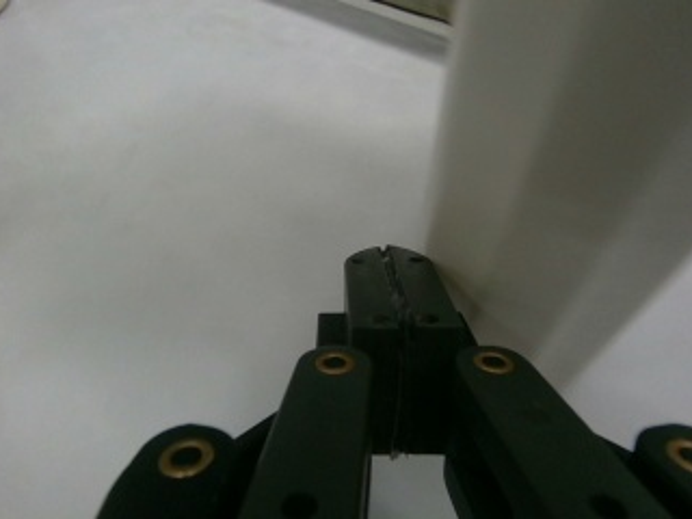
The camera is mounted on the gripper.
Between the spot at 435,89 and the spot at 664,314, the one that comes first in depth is the spot at 664,314.
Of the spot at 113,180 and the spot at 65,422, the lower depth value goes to the spot at 65,422.
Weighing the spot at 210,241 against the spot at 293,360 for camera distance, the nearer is the spot at 293,360.
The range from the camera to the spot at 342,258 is 14.5 cm.
